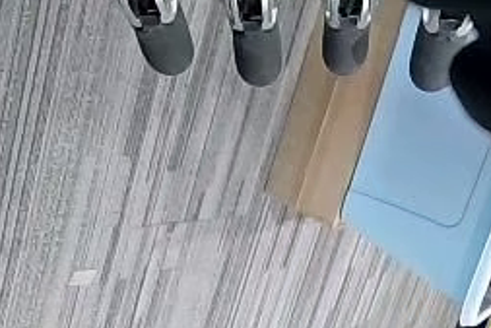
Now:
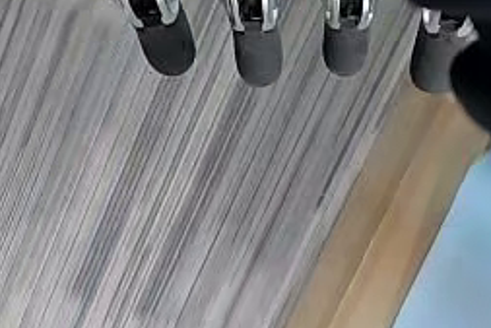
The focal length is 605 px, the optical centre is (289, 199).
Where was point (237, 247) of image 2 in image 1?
[233, 106]
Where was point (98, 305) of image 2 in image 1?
[142, 164]
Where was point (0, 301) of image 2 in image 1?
[77, 165]
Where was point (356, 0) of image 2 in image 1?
on the gripper
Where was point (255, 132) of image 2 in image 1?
hidden
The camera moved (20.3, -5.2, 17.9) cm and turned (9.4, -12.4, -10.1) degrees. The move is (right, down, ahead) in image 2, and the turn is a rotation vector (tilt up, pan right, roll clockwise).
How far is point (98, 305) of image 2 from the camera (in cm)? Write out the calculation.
Match in image 1: (142, 164)
Lens distortion: small
Without the rotation = (142, 164) rotated by (-9.4, 12.4, 10.1) degrees = (275, 250)
Shift in x = 275 - 98 = 177 px
Pixels from centre = 275 - 289 = -14 px
Depth = (focal length × move right - pixels from centre × move ahead) / shift = (605 × 20.3 - (-14) × 17.9) / 177 = (12281.5 - (-250.6)) / 177 = 12532.1 / 177 = 70.8 cm
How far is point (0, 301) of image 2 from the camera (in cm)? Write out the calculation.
Match in image 1: (77, 165)
Lens distortion: small
Without the rotation = (77, 165) rotated by (-9.4, 12.4, 10.1) degrees = (215, 240)
Shift in x = 215 - 0 = 215 px
Pixels from centre = 215 - 289 = -74 px
Depth = (focal length × move right - pixels from centre × move ahead) / shift = (605 × 20.3 - (-74) × 17.9) / 215 = (12281.5 - (-1324.6)) / 215 = 13606.1 / 215 = 63.3 cm
